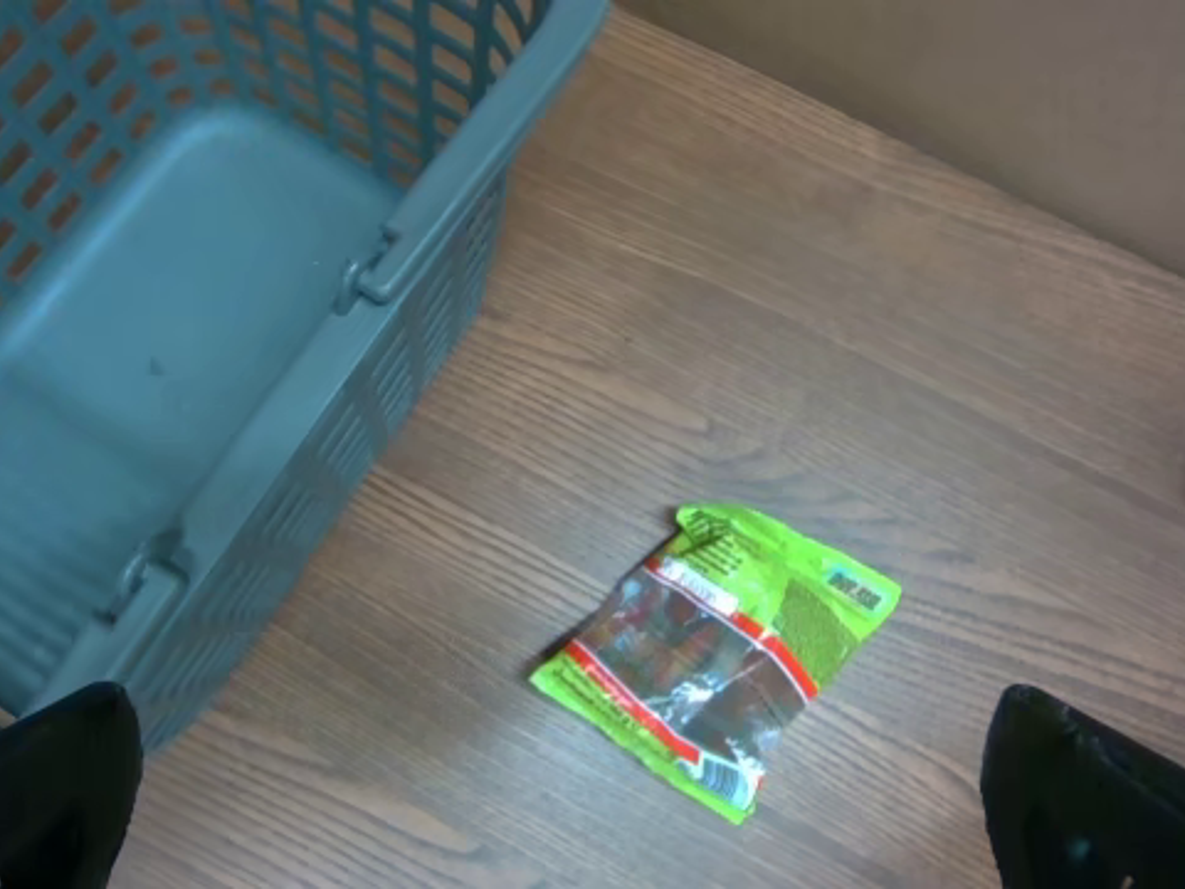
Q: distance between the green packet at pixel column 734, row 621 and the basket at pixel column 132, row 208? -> Approximately 45.0 centimeters.
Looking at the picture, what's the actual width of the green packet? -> It measures about 11.8 centimeters.
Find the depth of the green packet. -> Depth: 44.3 centimeters.
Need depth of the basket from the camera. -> That's 50.9 centimeters.
